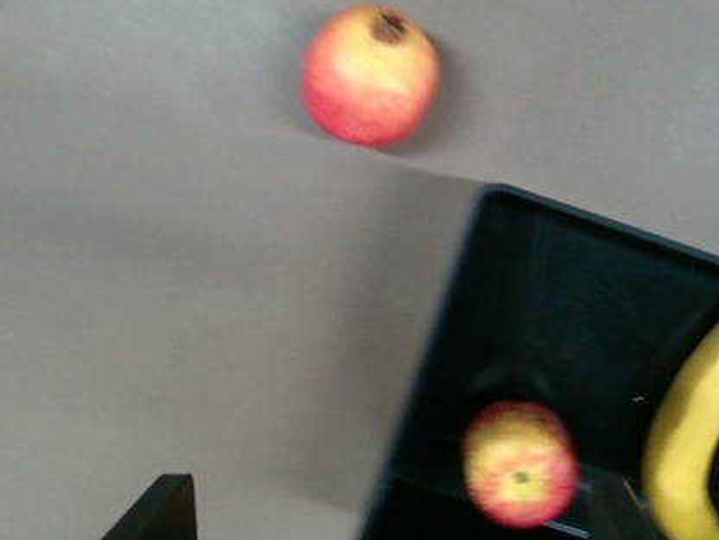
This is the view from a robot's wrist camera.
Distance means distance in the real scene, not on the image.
Measure how far pixel [507, 442] and pixel [643, 68] are from each other. 0.25 m
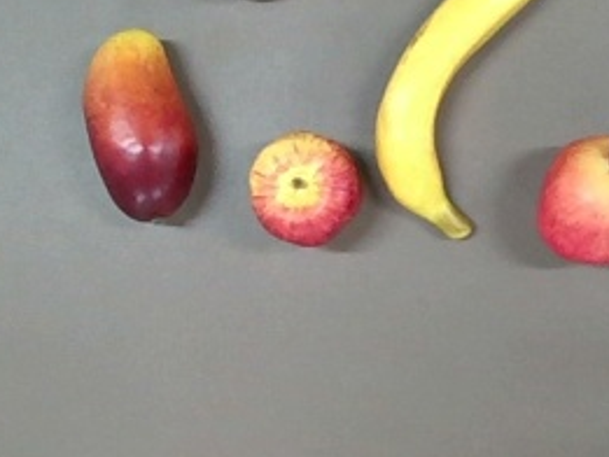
Measure how far pixel [222, 420] and pixel [395, 290] are from each other. 0.15 m
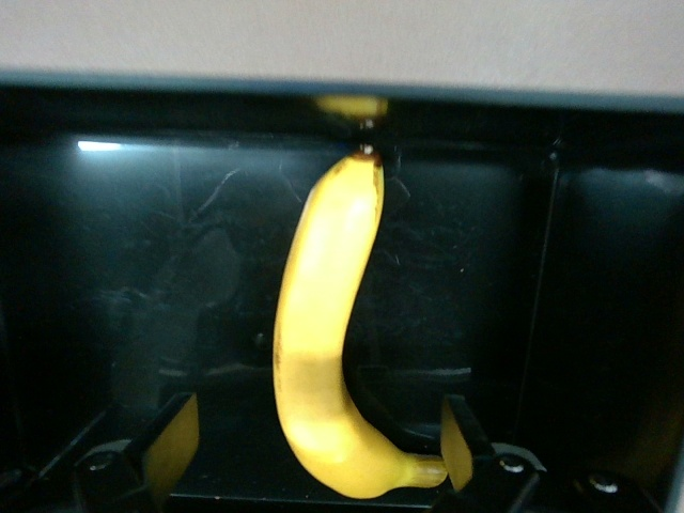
Measure how far pixel [351, 436] and pixel [588, 39] are from each other. 0.22 m
